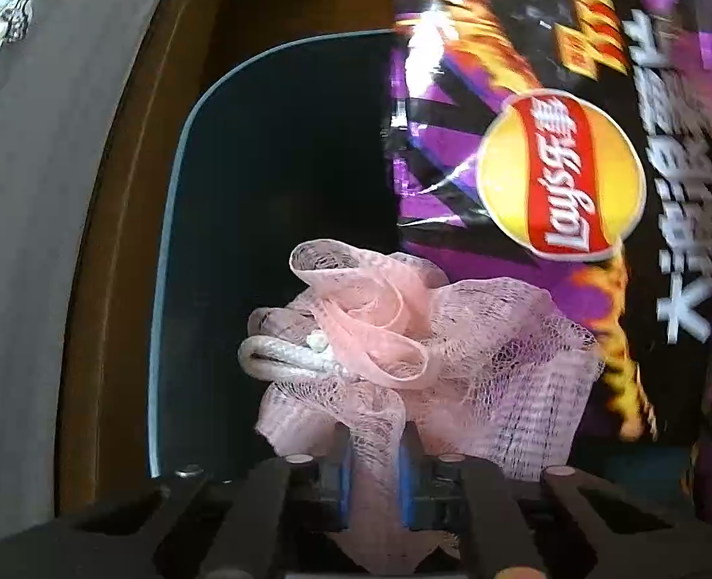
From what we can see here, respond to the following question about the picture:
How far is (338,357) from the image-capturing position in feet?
0.520

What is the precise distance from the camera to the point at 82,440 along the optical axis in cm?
30.8

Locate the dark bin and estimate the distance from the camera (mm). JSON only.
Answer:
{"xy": [194, 151], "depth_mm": 177}

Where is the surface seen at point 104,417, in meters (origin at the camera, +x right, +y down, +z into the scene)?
(-0.188, 0.091, 0.328)

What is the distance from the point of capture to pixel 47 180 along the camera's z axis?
0.314 meters

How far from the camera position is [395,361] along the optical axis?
152 millimetres

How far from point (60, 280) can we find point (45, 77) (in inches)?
6.15

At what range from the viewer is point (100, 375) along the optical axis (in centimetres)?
33.6

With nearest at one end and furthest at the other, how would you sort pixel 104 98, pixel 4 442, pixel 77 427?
pixel 4 442 < pixel 77 427 < pixel 104 98

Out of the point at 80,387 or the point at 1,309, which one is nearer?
the point at 1,309

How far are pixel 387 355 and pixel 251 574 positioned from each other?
98 millimetres

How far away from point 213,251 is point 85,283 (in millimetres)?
241

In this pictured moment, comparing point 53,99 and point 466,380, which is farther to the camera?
point 53,99

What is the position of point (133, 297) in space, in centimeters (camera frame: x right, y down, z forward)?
(-19.5, 0.5, 40.8)

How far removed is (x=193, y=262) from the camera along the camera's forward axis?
16.6cm

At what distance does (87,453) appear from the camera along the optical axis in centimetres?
30.5

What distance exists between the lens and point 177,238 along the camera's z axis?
0.514ft

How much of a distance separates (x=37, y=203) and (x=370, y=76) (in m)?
0.251
